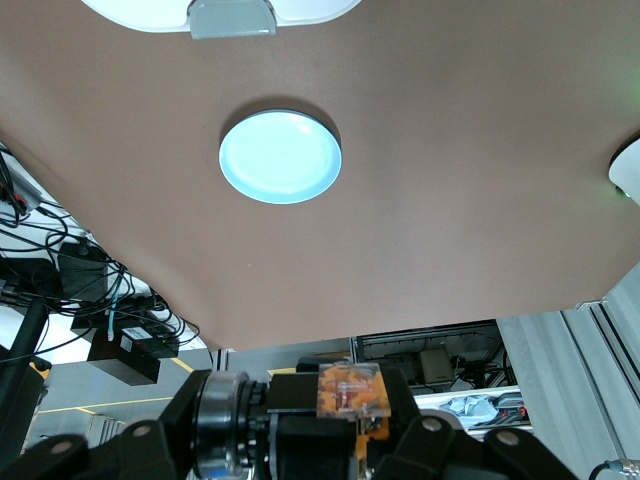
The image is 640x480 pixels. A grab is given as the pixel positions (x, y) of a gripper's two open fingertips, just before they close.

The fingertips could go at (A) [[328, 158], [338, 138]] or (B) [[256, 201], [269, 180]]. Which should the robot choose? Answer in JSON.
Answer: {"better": "B", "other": "too_narrow"}

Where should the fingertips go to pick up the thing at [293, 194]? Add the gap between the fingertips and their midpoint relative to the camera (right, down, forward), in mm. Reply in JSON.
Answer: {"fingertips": [[319, 150], [347, 147]], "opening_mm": 43, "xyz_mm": [18, -145, 603]}

